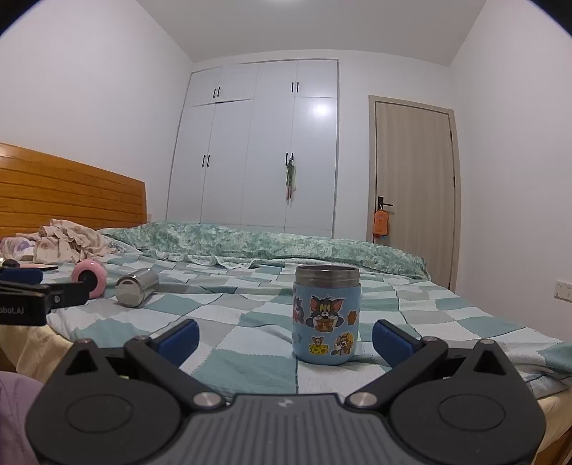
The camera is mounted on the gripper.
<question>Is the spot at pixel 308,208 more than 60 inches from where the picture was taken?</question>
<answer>yes</answer>
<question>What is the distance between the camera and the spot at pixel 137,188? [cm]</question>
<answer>Somewhere near 197.0 centimetres.</answer>
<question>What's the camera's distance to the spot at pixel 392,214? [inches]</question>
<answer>It's about 85.8 inches away.</answer>
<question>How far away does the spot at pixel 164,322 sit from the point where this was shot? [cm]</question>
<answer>Approximately 37.0 centimetres.</answer>
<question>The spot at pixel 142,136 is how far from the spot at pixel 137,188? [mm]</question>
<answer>Just about 493 millimetres.</answer>
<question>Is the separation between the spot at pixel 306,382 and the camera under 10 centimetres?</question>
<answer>no</answer>
